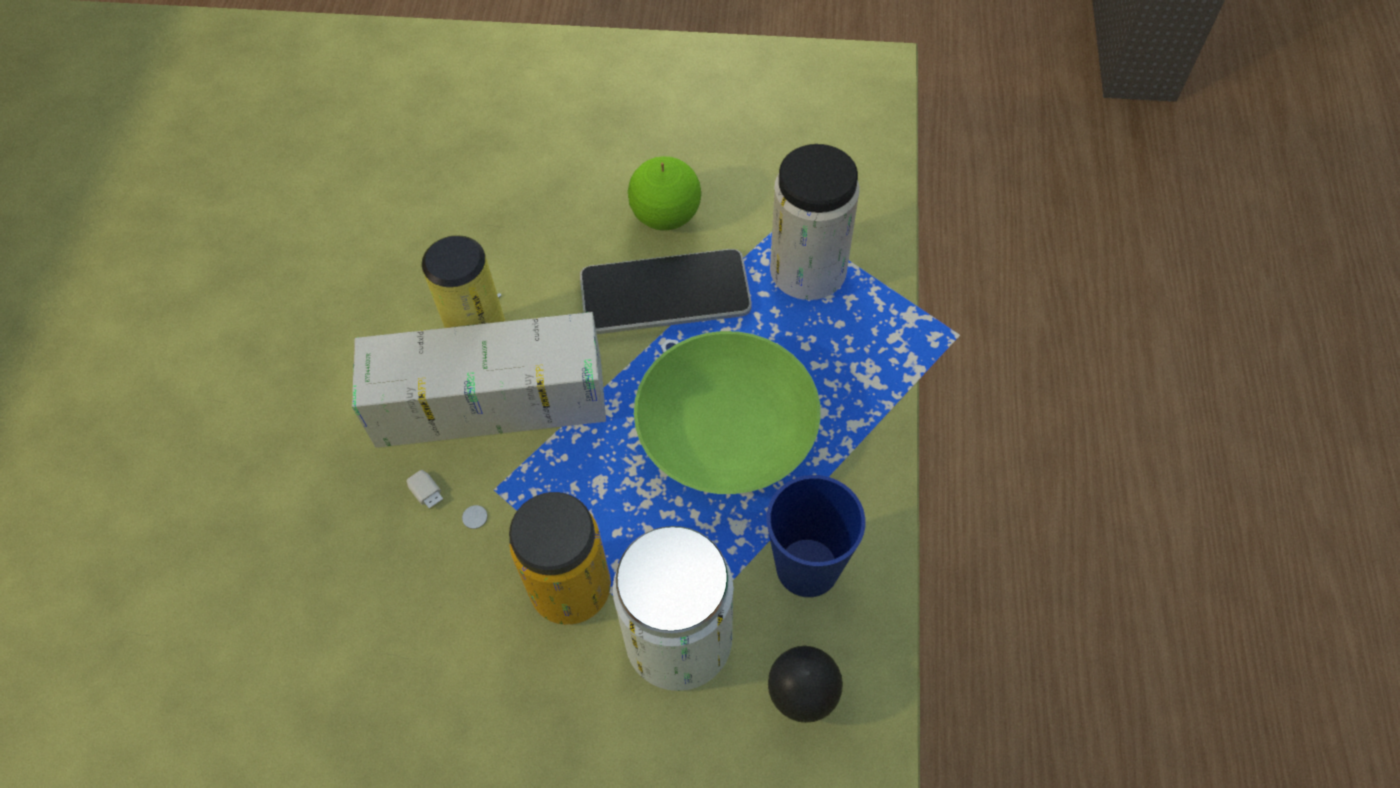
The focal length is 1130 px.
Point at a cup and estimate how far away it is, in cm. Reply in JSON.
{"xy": [813, 532], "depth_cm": 93.2}
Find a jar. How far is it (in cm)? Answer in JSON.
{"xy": [675, 607], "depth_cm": 77.4}
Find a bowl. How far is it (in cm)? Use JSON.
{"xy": [727, 412], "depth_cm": 100.4}
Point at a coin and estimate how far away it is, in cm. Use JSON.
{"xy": [474, 517], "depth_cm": 96.1}
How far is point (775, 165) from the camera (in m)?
1.152
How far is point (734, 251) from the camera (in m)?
1.088
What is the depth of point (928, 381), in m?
1.886
